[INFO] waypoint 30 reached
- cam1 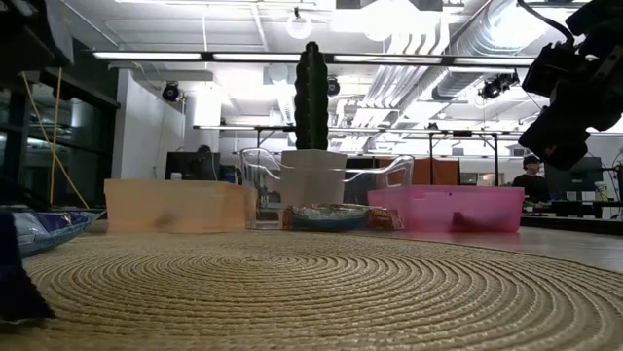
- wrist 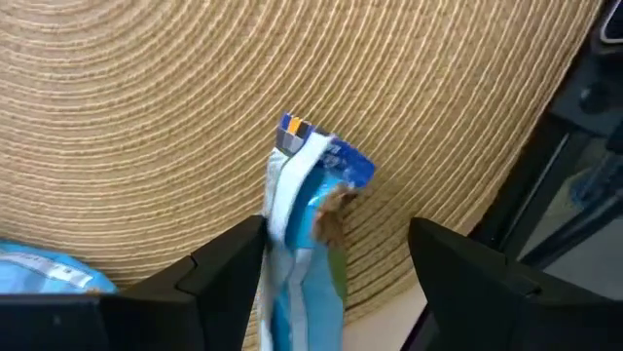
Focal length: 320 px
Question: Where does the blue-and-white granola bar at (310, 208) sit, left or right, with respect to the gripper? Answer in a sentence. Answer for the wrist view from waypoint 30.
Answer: Measured against the claw, the blue-and-white granola bar at (310, 208) lies left.

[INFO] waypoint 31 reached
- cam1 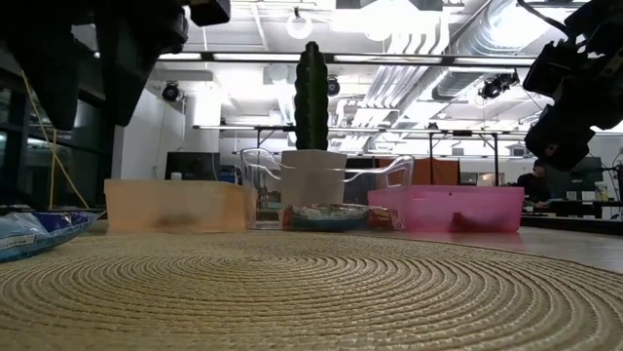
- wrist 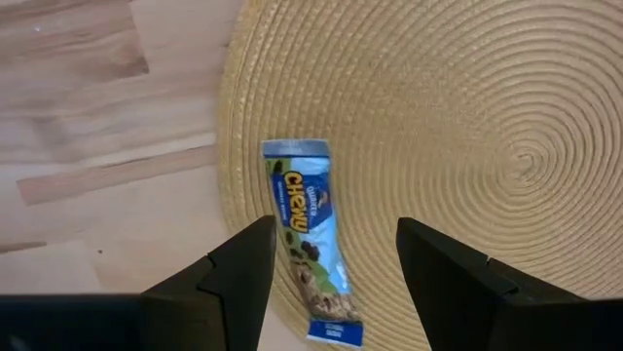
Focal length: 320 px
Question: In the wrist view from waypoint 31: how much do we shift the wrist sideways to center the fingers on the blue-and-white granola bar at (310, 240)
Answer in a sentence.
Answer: I need to move sideways to line up with the blue-and-white granola bar at (310, 240), and the move is 1.3 cm left.

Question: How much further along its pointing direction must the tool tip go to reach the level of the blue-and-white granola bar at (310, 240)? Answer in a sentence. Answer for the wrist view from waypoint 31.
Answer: Along the tool axis, the blue-and-white granola bar at (310, 240) sits beyond the tool tip by 6.8 cm.

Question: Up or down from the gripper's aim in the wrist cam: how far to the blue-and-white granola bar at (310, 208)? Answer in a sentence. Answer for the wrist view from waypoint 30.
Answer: In the tool frame, the up-or-down offset from the tool line to the blue-and-white granola bar at (310, 208) is 1.4 cm up.

